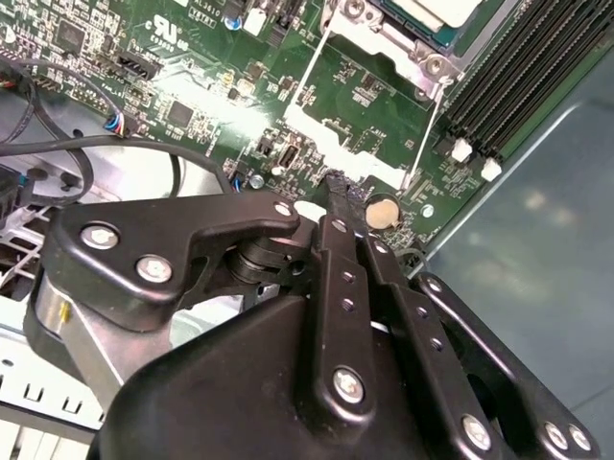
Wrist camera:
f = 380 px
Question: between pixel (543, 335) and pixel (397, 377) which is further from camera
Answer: When pixel (543, 335) and pixel (397, 377) are compared by camera distance, the farther is pixel (543, 335).

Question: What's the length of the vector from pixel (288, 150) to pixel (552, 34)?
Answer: The distance from pixel (288, 150) to pixel (552, 34) is 5.3 inches.

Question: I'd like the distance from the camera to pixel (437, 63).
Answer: Judging by eye, pixel (437, 63) is 7.0 inches from the camera.

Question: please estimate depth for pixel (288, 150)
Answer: The picture puts pixel (288, 150) at a depth of 7.6 inches.

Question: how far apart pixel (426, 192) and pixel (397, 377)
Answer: The estimated distance from pixel (397, 377) to pixel (426, 192) is 6.2 inches.

